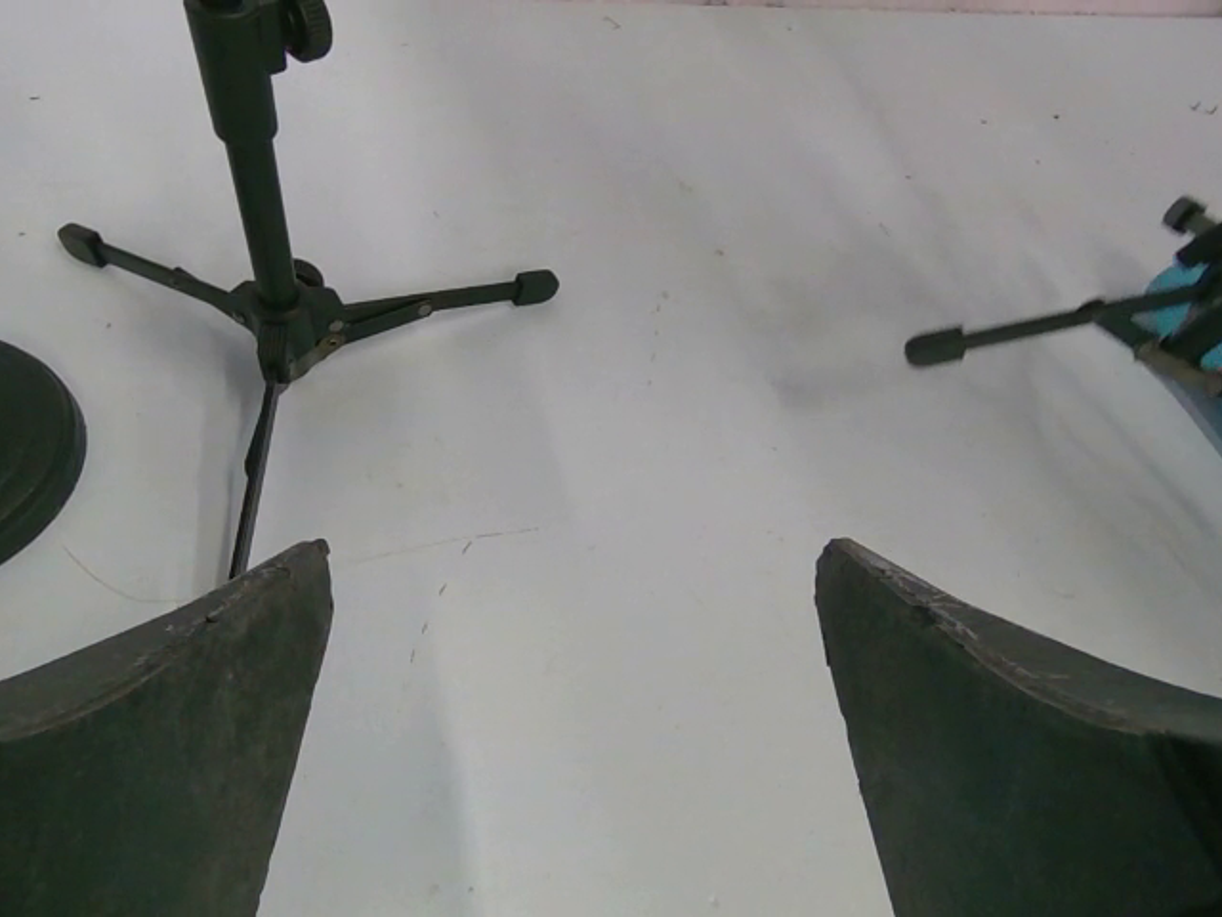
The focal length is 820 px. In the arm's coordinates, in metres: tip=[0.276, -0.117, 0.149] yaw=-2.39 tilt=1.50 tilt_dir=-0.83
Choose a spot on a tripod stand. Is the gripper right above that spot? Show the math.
Tripod stand: at (293, 314)
Spot straight below the gripper: (514, 779)
Error right in the image ≈ -0.094 m
Error up in the image ≈ 0.150 m
Image right, in the arm's axes = (cos(yaw), sin(yaw)) = (cos(-2.39), sin(-2.39)) = (-0.731, -0.683)
Image up, in the arm's axes = (-sin(yaw), cos(yaw)) = (0.683, -0.731)
Move = error right · image right + error up · image up = -0.094 · (-0.731, -0.683) + 0.150 · (0.683, -0.731) = (0.171, -0.045) m
Goal = tip + move = (0.276, -0.117) + (0.171, -0.045) = (0.447, -0.162) m
Length of the move = √(0.171² + (-0.045)²) = 0.177 m
Lined up (within 0.02 m)? 0.177 ≥ 0.02, so no
